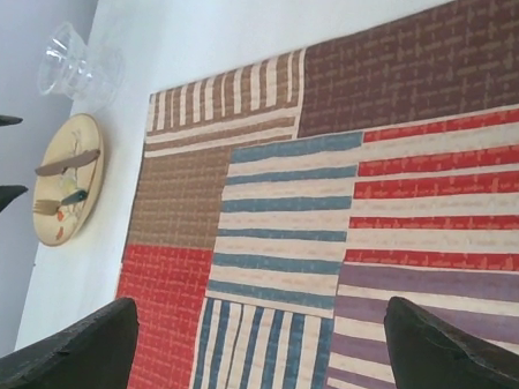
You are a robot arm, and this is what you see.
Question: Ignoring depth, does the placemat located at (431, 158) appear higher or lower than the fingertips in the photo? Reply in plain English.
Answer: The placemat located at (431, 158) is higher in the photo.

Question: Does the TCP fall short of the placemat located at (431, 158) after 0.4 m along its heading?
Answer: no

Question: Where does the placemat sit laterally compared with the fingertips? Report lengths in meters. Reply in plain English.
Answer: The sideways correction needed to align the end effector with the placemat is 0.117 m to the right.

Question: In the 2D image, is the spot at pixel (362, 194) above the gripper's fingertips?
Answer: Yes.

